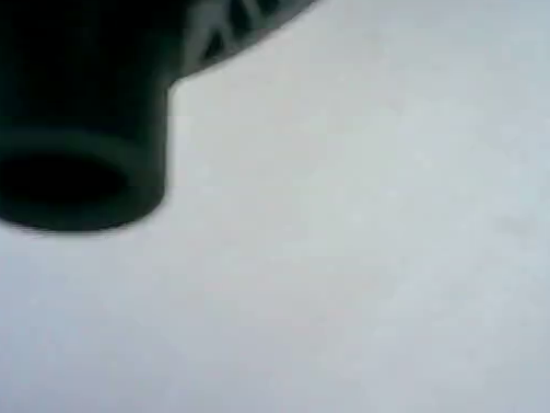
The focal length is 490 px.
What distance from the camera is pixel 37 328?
0.231 meters

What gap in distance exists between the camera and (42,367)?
23.3 cm

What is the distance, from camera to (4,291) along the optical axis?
22.8 centimetres

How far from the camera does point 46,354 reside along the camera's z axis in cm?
23.2

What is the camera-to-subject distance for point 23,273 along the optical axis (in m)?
0.228

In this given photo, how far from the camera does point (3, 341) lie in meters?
0.230

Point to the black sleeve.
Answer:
(61,167)
